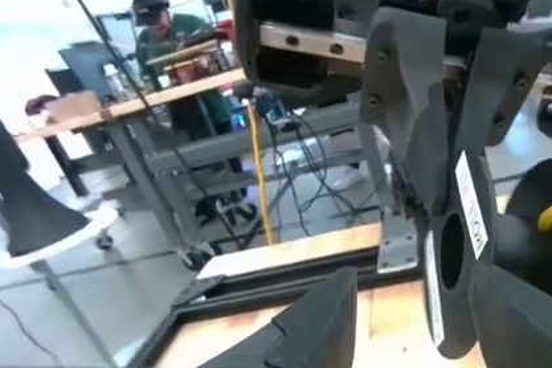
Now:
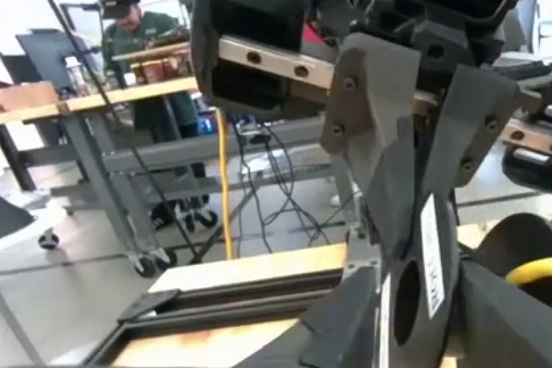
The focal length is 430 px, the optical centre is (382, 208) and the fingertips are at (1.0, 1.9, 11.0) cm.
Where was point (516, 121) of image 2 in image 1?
[547, 75]
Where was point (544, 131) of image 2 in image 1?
out of view
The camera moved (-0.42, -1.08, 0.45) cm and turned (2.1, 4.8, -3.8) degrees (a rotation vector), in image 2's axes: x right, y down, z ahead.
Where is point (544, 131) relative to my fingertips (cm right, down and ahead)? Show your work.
In image 1: out of view, so can't triangulate
Depth ≈ 20.0 cm
Right of the camera = (x − centre x) × depth / focal length = (544 − 382) × 20.0 / 430 = 7.5 cm
Down from the camera = (y − centre y) × depth / focal length = (131 − 208) × 20.0 / 430 = -3.6 cm
Offset = (right, down, depth) − fingertips = (7.5, -3.6, 20.0) − (1.0, 1.9, 11.0) = (6.5, -5.5, 9.0) cm
Would closing now pinch that exact spot? no
